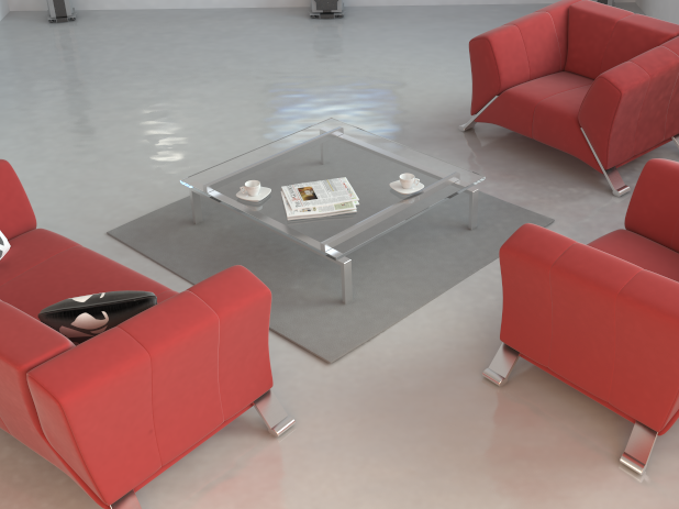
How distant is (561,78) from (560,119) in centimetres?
59

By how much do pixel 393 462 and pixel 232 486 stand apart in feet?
1.99

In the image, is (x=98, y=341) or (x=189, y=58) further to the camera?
(x=189, y=58)

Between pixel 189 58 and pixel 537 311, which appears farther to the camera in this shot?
pixel 189 58

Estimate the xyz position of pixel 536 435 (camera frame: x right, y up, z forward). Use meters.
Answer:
(0.78, -0.71, 3.79)

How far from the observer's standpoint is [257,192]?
4943 mm

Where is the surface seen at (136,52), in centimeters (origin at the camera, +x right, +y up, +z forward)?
(-157, 157, 771)

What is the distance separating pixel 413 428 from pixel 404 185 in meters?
1.50

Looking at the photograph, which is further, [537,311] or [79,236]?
[79,236]

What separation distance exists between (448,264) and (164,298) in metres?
1.54

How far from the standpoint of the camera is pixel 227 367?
3650mm

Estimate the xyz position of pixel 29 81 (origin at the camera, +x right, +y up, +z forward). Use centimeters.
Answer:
(-223, 125, 722)

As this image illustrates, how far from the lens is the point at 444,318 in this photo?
4.50 meters

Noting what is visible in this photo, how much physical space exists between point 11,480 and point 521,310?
6.73 feet

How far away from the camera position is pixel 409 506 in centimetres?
351

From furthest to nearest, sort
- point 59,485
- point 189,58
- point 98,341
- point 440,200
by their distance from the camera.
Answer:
point 189,58 > point 440,200 > point 59,485 > point 98,341

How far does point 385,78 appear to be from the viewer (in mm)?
7104

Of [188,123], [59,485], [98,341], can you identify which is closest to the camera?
[98,341]

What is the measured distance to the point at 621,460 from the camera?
3.62 meters

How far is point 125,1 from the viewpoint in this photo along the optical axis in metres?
8.63

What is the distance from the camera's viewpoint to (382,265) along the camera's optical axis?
4893 millimetres

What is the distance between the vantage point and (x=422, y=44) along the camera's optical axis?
772cm

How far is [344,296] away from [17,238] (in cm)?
149
